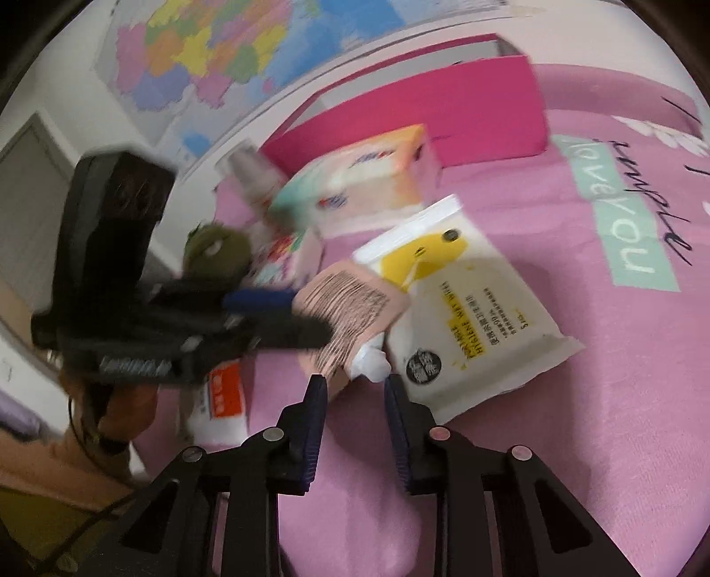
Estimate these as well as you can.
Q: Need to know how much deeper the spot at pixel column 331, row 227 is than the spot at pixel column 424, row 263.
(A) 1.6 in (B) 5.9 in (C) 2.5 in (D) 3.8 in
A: C
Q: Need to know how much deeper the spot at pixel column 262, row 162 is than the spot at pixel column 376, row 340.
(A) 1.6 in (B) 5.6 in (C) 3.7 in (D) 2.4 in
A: C
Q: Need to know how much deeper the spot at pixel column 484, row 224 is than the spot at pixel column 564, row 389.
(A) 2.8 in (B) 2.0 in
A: A
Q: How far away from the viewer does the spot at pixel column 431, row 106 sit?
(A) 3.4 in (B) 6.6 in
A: B
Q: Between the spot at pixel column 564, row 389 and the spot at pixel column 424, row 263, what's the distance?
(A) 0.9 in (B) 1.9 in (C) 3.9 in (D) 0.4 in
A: C
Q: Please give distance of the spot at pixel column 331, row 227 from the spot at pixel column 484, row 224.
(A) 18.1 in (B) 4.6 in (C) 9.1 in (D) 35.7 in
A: B
